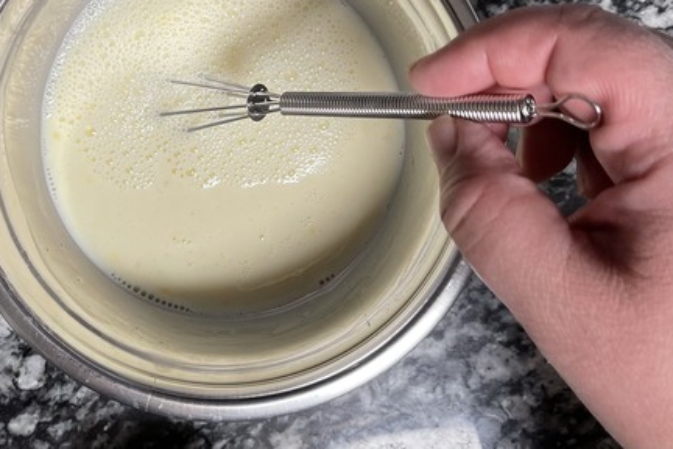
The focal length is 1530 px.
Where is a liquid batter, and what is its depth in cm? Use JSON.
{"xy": [229, 172], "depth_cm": 50.1}
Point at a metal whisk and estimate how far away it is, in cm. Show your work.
Location: (388, 106)
Opposite edges: (161, 113), (600, 109)
Size in pixels = √((600 - 161)² + (113 - 109)²) = 439 px
Actual size ≈ 12.0 cm
Distance = focal length × actual size / size in pixels = 1530 × 12.0 / 439 = 41.8 cm
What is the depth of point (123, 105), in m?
0.507
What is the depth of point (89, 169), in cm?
50.9
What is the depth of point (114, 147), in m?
0.507
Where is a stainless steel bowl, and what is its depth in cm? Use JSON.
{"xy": [27, 208], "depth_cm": 48.9}
